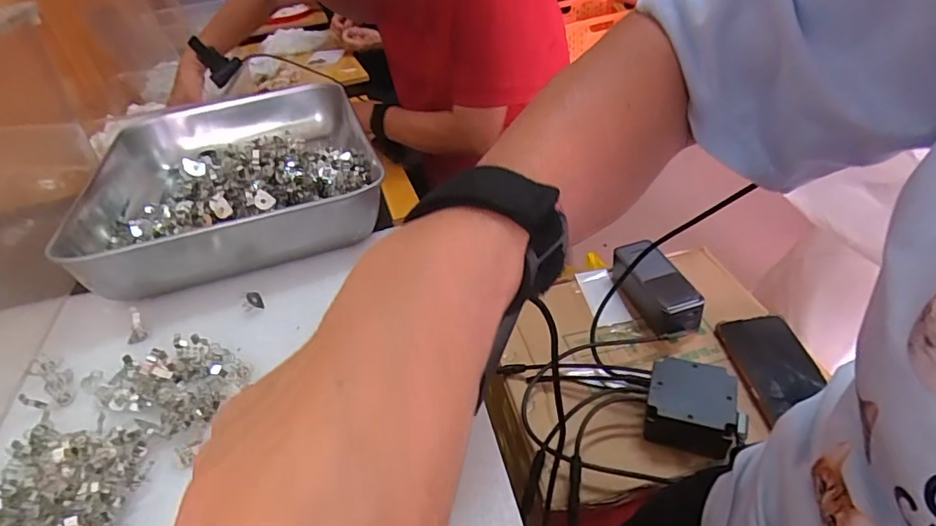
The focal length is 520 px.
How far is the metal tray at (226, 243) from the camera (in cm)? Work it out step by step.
Edge pixels: (45, 250), (383, 167)
Actual size ≈ 26.7 cm
Size in pixels = √((383 − 45)² + (250 − 167)²) = 348 px
Distance = focal length × actual size ÷ size in pixels = 520 × 26.7 ÷ 348 = 39.9 cm
